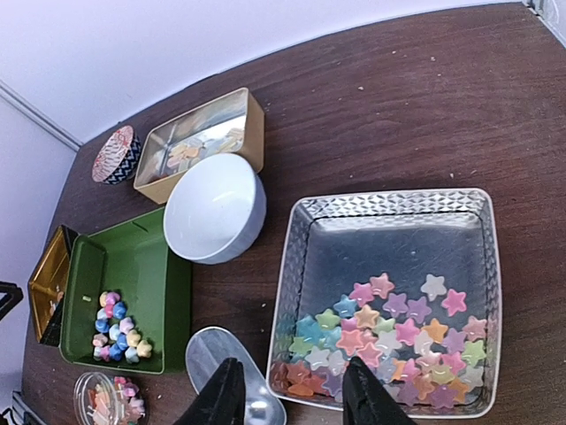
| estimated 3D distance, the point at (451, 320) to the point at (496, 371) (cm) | 6.6 |
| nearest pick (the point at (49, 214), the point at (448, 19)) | point at (448, 19) |
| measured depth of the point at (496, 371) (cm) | 14.6 |
